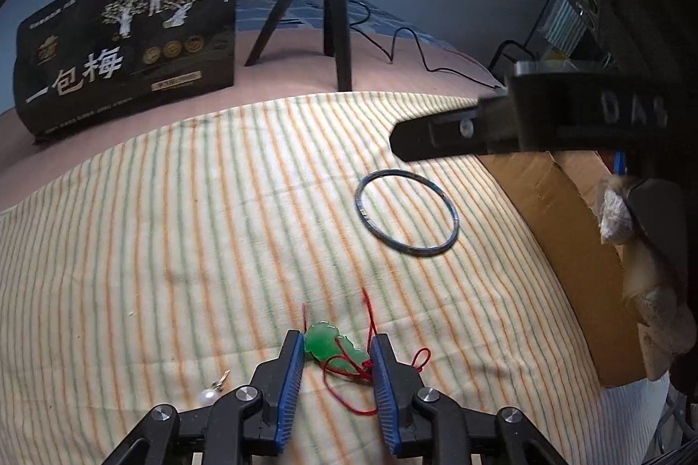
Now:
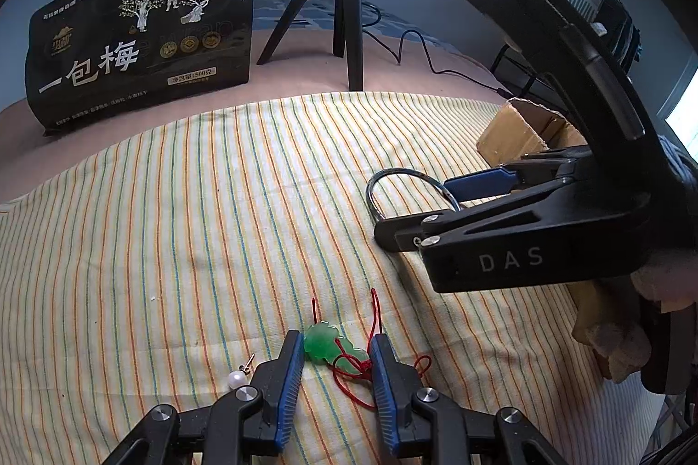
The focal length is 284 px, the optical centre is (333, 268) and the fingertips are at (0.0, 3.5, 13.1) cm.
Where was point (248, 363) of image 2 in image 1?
[222, 379]
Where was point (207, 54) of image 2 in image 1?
[190, 59]
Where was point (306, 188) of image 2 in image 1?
[285, 196]
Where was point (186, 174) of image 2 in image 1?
[166, 184]
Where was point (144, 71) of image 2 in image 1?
[129, 78]
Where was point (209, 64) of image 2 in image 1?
[193, 69]
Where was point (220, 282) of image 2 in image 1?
[196, 297]
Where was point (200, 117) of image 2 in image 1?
[182, 124]
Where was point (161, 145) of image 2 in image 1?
[142, 154]
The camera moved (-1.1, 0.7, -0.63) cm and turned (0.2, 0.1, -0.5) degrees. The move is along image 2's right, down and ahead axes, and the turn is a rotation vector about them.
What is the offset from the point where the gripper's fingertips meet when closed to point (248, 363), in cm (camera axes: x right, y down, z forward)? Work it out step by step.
In image 1: (222, 379)
Lens distortion: too large to triangulate
Depth by eye ~ 11.2 cm
Right of the camera ~ -3.6 cm
Down from the camera ~ 4.0 cm
From the fingertips = (right, down, depth) - fingertips = (-3.6, 4.0, 11.2) - (0.0, 3.5, 13.1) = (-3.6, 0.5, -1.9) cm
Between the fingers? maybe
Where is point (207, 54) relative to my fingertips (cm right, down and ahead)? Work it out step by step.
In image 1: (190, 59)
Lens distortion: too large to triangulate
Depth by eye ~ 17.8 cm
Right of the camera ~ -11.2 cm
Down from the camera ~ -18.9 cm
From the fingertips = (right, down, depth) - fingertips = (-11.2, -18.9, 17.8) - (0.0, 3.5, 13.1) = (-11.2, -22.4, 4.7) cm
Between the fingers? no
